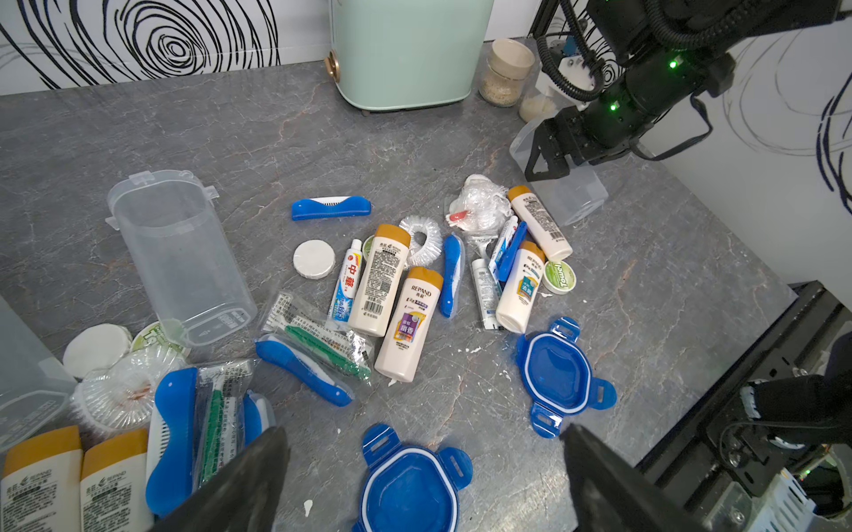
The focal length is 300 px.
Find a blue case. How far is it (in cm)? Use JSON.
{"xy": [415, 481], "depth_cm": 26.6}
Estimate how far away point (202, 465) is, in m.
0.230
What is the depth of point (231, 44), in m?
0.479
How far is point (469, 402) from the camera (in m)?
0.310
